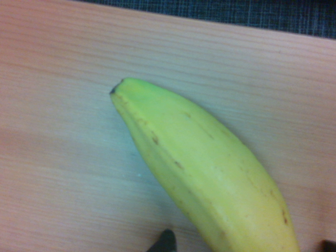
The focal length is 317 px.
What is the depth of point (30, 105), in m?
0.156
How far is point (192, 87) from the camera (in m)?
0.149
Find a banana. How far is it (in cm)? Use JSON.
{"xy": [204, 173], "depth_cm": 11.1}
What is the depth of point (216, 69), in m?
0.149
